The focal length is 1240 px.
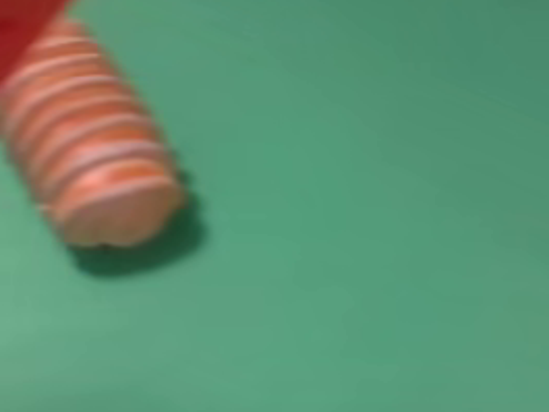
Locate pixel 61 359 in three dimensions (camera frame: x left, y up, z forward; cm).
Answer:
(8.4, -6.1, 49.4)

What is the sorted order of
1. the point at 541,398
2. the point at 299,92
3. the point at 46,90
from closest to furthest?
1. the point at 541,398
2. the point at 46,90
3. the point at 299,92

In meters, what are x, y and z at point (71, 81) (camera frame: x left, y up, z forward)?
(0.084, 0.051, 0.514)

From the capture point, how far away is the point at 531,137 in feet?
1.785

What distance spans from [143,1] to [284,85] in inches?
4.09

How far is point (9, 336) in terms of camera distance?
0.505 meters

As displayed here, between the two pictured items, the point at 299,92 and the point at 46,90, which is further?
the point at 299,92

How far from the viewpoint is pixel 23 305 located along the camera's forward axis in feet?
1.689

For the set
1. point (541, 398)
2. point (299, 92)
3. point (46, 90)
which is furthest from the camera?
point (299, 92)

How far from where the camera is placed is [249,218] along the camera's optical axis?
0.533m

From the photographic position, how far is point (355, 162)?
0.548 meters

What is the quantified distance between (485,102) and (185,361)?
0.605ft

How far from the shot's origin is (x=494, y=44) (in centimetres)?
58.7

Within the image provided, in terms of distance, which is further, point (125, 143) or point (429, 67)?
point (429, 67)

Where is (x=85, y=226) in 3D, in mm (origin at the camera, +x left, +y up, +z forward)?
(74, -8, 491)

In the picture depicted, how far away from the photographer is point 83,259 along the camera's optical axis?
1.730 feet

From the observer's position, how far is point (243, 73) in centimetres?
59.6

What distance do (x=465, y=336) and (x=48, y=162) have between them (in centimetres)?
17.8

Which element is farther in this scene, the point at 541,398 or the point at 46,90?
the point at 46,90

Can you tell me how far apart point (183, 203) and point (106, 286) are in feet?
0.172

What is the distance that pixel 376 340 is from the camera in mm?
483

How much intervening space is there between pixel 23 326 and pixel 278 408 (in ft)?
0.375

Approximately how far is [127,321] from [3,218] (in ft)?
0.284
